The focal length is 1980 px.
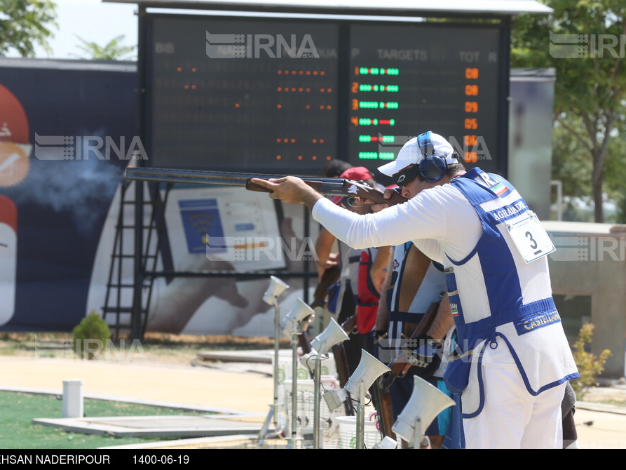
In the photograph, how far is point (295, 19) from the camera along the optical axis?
23797mm

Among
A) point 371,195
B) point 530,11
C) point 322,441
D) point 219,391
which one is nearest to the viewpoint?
point 371,195

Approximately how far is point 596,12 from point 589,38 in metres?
3.30

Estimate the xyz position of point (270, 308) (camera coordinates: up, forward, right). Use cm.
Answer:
(-114, 3089, -67)

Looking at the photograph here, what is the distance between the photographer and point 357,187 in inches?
378

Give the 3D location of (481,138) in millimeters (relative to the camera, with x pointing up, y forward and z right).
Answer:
(1163, 23934, 2038)

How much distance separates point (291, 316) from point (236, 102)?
421 inches

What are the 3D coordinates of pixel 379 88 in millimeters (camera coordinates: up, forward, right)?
(1760, 23889, 802)

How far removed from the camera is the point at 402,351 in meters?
10.2

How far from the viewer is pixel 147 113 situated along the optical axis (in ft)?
77.6

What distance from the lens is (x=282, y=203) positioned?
3075cm

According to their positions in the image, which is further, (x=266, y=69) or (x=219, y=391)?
(x=266, y=69)

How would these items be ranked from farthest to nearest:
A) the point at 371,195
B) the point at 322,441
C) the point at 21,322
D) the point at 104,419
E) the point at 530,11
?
1. the point at 21,322
2. the point at 530,11
3. the point at 104,419
4. the point at 322,441
5. the point at 371,195

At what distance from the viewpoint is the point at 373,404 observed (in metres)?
11.1

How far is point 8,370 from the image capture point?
888 inches

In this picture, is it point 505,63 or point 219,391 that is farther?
point 505,63

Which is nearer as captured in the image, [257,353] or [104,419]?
[104,419]

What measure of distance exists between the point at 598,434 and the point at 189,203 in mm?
16736

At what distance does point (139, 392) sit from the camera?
761 inches

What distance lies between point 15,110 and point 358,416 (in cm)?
2184

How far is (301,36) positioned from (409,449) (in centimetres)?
1704

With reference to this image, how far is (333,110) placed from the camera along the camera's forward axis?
936 inches

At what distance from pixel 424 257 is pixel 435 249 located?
199cm
